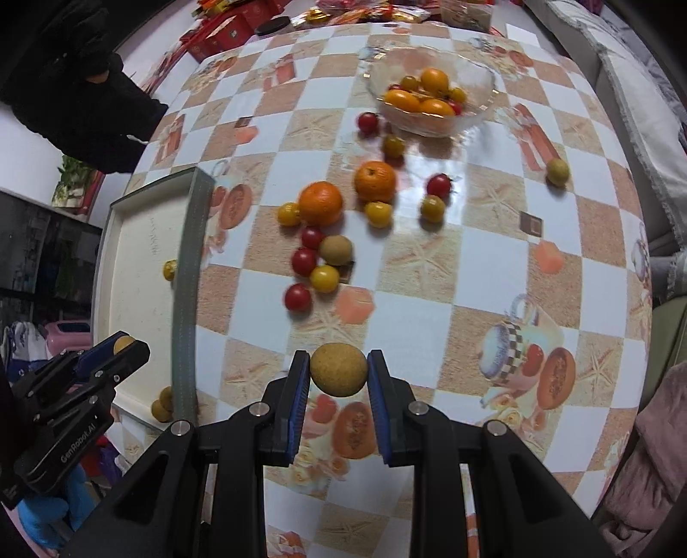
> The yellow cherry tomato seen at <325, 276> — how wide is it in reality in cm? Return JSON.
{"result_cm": 2}
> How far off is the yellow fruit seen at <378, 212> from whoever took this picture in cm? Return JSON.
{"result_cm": 20}
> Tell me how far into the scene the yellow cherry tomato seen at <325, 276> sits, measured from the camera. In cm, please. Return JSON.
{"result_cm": 20}
